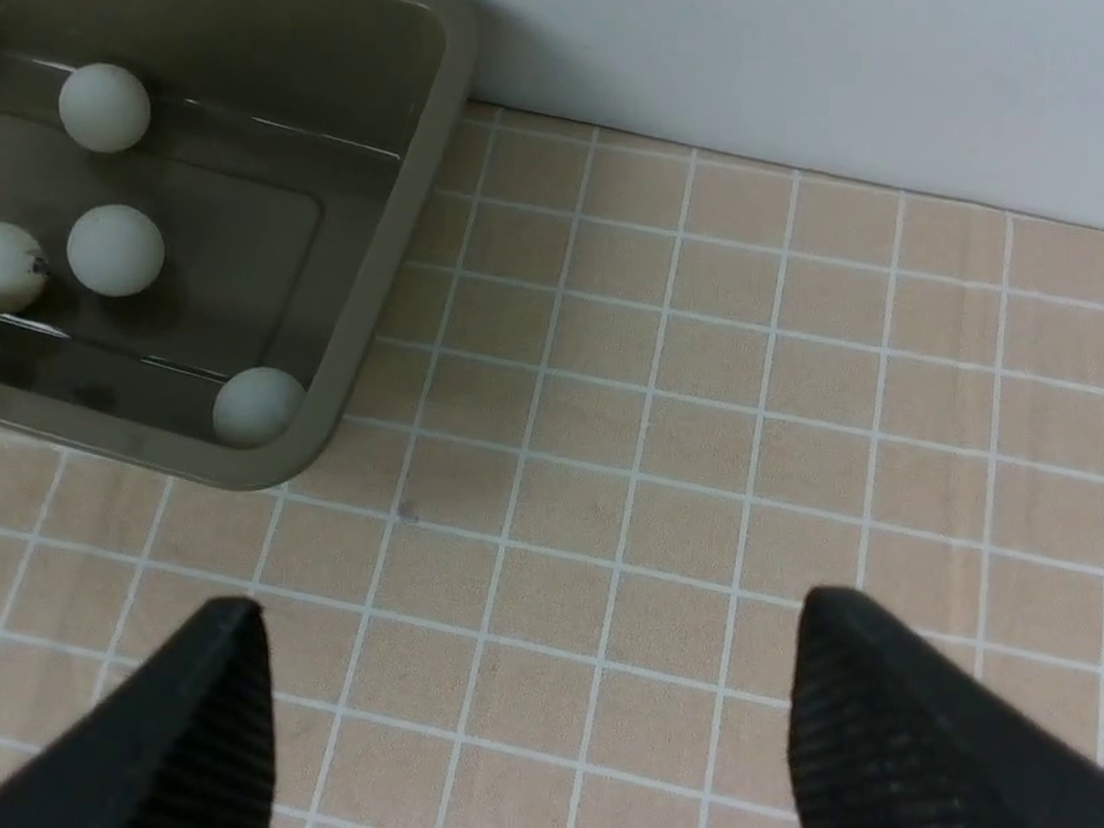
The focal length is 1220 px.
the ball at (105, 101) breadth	0.040 metres
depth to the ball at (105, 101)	0.555 metres
